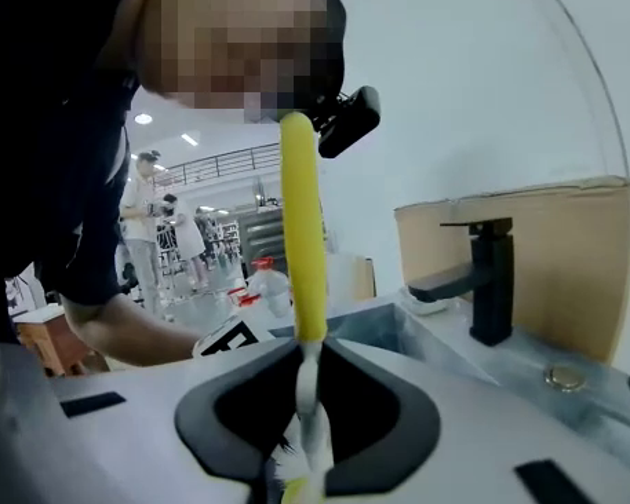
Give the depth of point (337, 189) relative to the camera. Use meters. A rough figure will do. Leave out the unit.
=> 1.51
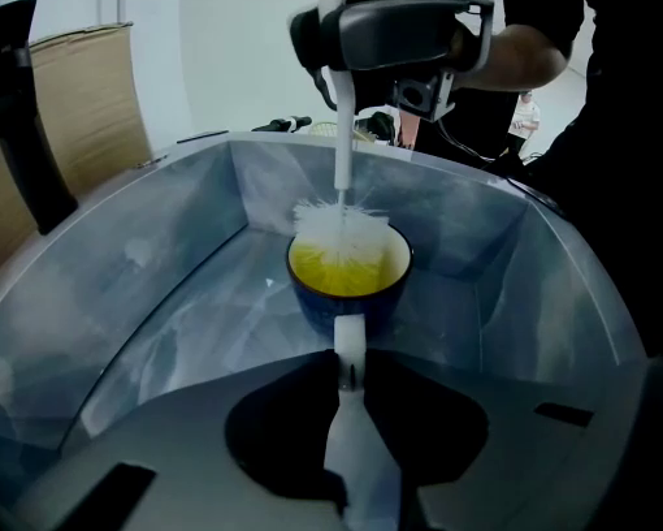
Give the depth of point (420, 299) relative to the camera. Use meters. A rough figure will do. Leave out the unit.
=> 0.21
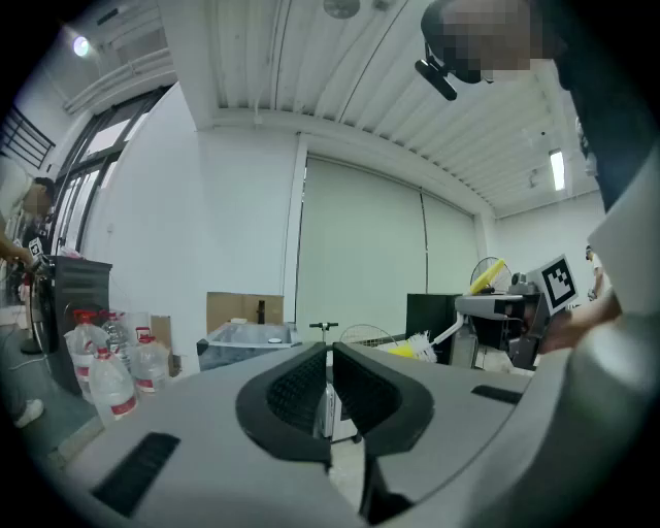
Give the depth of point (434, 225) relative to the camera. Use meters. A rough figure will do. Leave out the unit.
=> 2.11
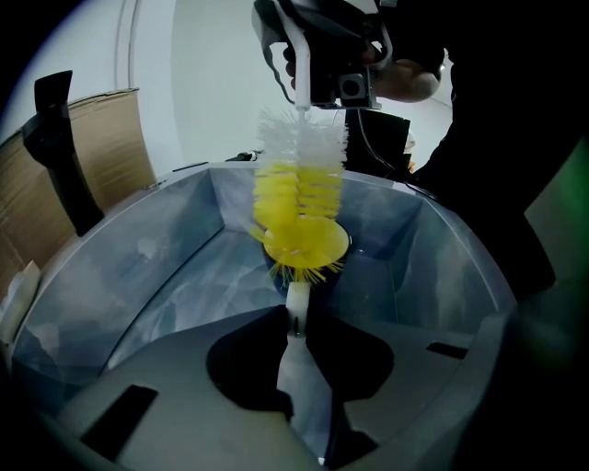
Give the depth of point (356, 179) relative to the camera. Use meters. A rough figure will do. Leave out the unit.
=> 0.17
